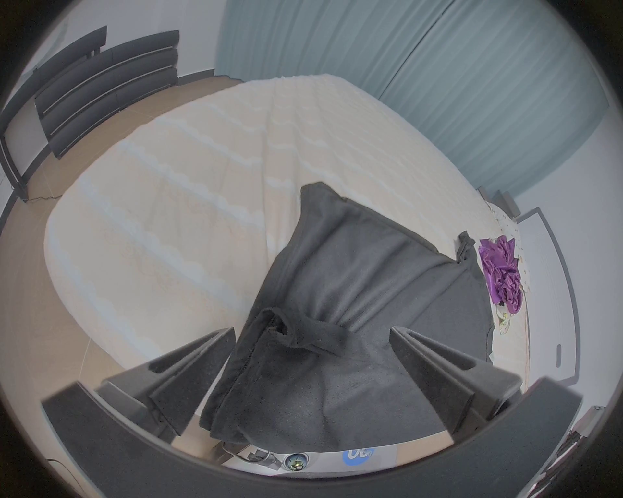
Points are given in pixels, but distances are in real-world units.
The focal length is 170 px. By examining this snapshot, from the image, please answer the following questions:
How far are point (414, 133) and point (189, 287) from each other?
112.5cm

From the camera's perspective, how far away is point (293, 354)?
0.123 meters

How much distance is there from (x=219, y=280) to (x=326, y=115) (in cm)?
45.3

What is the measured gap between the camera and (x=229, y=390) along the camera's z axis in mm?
97

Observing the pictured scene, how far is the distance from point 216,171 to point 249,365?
0.685 ft

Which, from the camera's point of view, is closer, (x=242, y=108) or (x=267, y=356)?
(x=267, y=356)

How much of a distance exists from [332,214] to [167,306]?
19.1 centimetres

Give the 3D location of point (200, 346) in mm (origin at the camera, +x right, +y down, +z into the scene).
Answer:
(-52, 45, 63)

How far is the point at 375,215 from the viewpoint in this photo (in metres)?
0.239

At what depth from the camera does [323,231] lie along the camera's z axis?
0.606ft

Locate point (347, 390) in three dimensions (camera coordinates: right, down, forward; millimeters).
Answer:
(34, 132, 127)

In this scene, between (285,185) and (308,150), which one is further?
(308,150)

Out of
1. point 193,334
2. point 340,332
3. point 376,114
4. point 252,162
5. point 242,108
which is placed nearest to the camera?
point 193,334

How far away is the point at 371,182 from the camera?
0.289 m

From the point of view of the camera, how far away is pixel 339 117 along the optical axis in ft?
1.286

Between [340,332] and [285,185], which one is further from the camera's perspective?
[285,185]

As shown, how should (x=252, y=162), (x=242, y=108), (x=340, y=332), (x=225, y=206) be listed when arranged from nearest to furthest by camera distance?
(x=340, y=332), (x=225, y=206), (x=252, y=162), (x=242, y=108)

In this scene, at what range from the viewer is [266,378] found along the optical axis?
110 mm

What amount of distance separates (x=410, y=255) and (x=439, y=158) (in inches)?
37.35

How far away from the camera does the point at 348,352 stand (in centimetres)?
14.1

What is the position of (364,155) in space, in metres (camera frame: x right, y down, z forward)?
(0.116, -0.203, 0.329)

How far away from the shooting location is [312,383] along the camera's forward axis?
0.119 meters

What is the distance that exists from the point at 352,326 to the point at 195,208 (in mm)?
200
